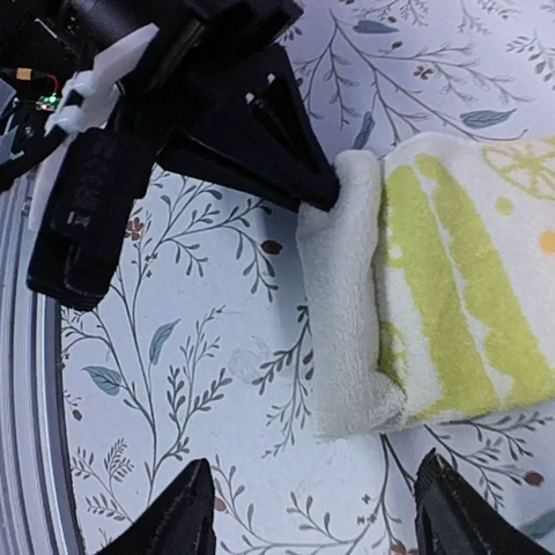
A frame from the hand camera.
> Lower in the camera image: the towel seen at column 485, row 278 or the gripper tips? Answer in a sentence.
The gripper tips are lower in the camera image.
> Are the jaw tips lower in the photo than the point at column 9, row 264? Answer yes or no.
Yes.
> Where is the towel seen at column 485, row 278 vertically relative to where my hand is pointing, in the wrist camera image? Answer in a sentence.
In the tool frame, the up-or-down offset from the tool line to the towel is 1.9 cm up.
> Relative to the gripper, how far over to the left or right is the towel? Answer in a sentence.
The side offset from the fingertips to the towel works out to 7.3 cm to the right.
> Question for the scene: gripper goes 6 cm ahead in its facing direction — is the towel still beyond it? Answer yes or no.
Yes
